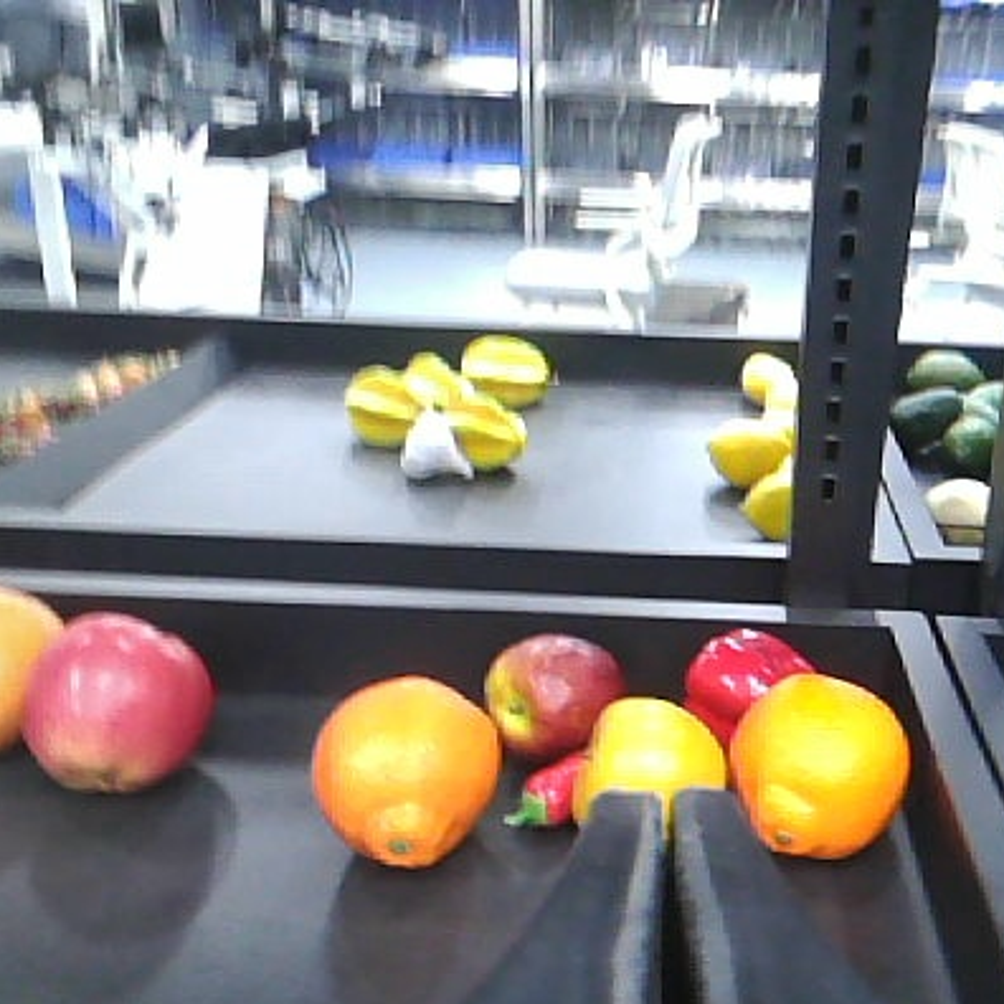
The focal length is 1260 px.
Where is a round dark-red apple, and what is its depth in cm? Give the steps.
Position in the image: (120, 690)
Opposite edges: (33, 670), (196, 746)
Apparent size = √((196 − 33)² + (746 − 670)²) = 180 px
True size ≈ 9.2 cm
Distance = focal length × true size / apparent size = 1260 × 9.2 / 180 = 64.4 cm
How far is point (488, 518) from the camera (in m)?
1.103
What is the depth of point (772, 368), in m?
1.431
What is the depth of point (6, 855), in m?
0.645
